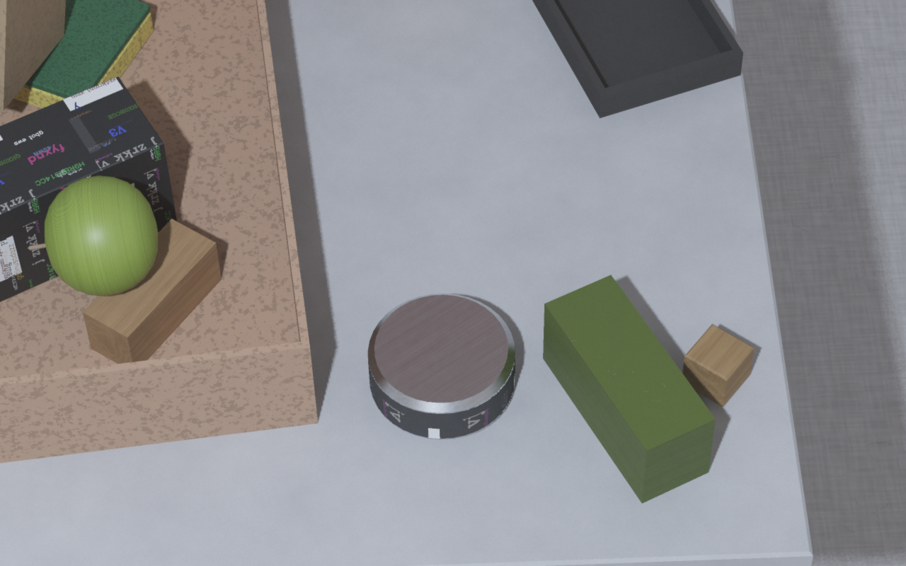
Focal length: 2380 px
Q1. How far does pixel 647,50 lie from the point of view of this shot?
A1. about 1.55 m

Q2. Please estimate how far the block at 628,388 lies from the sponge at 89,49.
A2. about 0.44 m

Q3. The sponge at 89,49 and the block at 628,388: which one is nearer to the camera?
A3. the block

